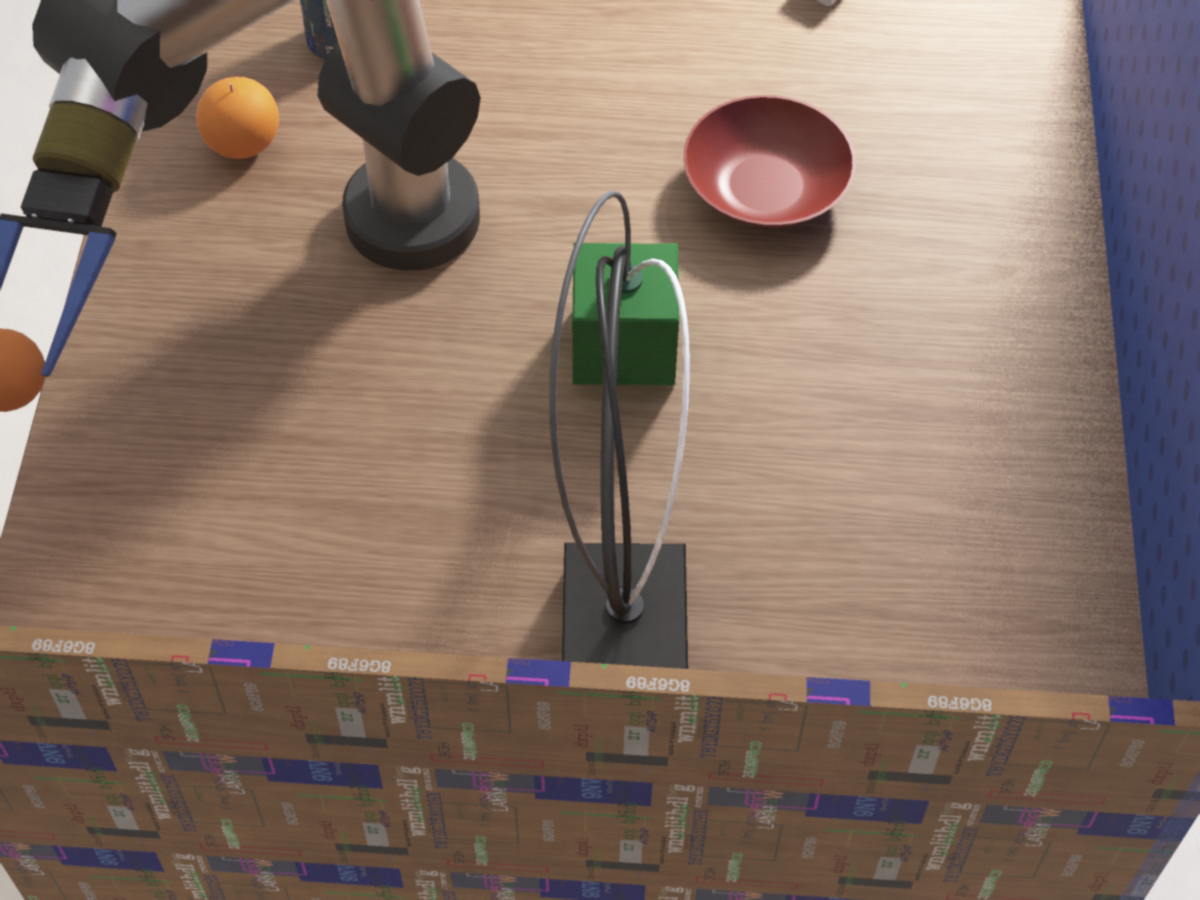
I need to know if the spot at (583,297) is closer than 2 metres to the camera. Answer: yep
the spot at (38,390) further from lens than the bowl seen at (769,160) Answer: nope
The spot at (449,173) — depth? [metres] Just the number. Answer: 1.87
